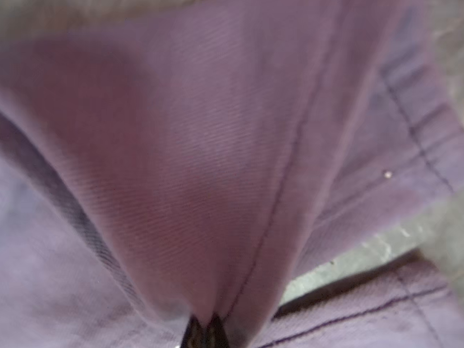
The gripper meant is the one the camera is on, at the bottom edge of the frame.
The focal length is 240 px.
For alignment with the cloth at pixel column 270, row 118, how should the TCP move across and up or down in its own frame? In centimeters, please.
Right: 2.4 centimeters and up: 7.2 centimeters.
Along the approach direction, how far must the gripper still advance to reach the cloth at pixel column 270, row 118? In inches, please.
~1.0 inches.
